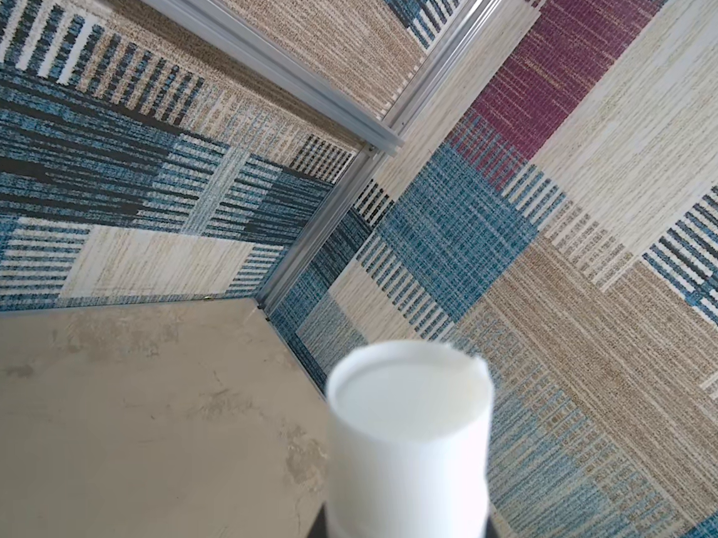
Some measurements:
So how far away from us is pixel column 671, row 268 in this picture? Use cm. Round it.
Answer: 51 cm.
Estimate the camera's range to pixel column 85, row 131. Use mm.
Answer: 454 mm.
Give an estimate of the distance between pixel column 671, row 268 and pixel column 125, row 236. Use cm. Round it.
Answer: 71 cm.
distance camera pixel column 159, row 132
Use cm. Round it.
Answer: 51 cm.
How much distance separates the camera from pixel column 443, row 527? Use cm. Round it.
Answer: 6 cm.
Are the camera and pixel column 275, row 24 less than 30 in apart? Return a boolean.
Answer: True
